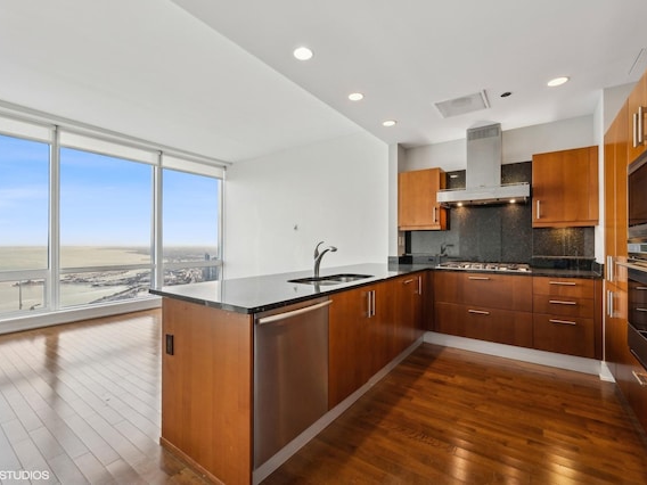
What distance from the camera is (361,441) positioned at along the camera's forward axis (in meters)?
1.81

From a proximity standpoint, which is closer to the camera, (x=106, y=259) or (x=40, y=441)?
(x=40, y=441)

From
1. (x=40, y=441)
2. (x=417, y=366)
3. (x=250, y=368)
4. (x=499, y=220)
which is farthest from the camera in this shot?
(x=499, y=220)

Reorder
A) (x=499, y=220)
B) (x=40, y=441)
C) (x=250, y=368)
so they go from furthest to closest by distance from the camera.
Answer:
(x=499, y=220), (x=40, y=441), (x=250, y=368)

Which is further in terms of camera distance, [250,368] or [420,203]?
[420,203]

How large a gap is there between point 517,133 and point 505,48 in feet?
6.17

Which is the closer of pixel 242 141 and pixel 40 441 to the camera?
pixel 40 441

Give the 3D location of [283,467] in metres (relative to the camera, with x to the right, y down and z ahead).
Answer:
(-0.22, 1.19, 1.60)

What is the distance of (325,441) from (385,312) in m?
1.10

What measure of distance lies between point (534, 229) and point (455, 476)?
292 cm

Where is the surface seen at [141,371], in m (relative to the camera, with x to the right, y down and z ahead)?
(-1.69, 1.20, 2.77)

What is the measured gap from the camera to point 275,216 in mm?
5759

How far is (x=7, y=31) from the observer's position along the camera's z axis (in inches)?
93.9

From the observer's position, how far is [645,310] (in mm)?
1543

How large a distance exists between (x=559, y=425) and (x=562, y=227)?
208cm

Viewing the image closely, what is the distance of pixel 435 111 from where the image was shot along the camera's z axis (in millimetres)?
3065

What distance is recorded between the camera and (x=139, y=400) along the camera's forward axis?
2274 mm

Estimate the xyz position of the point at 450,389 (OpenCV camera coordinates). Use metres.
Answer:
(1.03, 1.20, 2.46)

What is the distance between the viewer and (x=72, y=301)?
454cm

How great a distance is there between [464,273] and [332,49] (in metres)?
2.54

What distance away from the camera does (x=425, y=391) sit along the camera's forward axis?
2.44 meters

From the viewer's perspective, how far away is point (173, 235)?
5.77 metres

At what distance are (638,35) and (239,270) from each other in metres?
6.09
